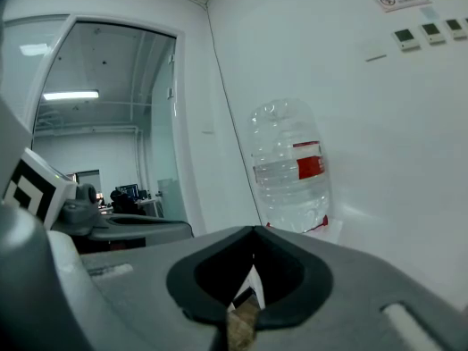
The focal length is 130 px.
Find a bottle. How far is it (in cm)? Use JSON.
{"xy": [292, 184], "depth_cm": 37.6}
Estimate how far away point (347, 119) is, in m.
0.453
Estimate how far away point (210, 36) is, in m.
1.010
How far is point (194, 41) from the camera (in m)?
0.942
